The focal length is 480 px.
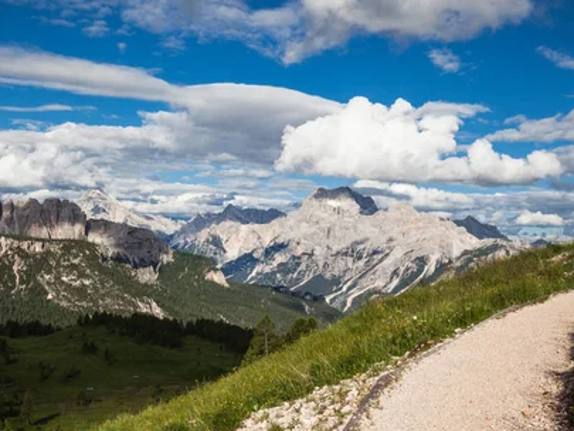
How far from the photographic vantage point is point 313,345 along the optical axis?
18.7 meters

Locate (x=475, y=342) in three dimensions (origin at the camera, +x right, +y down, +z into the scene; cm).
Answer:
(587, 396, 1465)

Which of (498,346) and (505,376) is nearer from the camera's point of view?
(505,376)

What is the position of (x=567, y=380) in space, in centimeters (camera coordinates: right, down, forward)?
(649, 383, 1083)

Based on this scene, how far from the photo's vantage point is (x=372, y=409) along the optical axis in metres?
11.0

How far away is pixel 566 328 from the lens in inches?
584

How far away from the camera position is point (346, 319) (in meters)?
22.0

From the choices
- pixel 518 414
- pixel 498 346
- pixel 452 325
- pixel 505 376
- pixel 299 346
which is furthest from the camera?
pixel 299 346

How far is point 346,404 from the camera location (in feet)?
38.3

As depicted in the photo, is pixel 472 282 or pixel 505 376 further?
pixel 472 282

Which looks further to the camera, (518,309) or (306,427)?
(518,309)

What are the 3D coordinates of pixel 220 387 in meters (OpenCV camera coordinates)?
(-2.54, 6.61, 18.07)

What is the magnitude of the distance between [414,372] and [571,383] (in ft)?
12.2

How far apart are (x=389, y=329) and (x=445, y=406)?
21.1 ft

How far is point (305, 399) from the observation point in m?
13.0

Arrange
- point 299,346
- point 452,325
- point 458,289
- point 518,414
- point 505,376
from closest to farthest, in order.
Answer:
point 518,414 → point 505,376 → point 452,325 → point 299,346 → point 458,289

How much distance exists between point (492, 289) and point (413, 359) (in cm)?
962

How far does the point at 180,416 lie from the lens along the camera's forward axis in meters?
15.4

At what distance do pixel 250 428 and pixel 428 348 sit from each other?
6.32 metres

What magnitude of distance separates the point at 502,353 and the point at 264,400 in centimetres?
698

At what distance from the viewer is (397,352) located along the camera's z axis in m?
15.0

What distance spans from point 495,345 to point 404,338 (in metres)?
2.91

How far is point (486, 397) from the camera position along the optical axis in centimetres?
1075
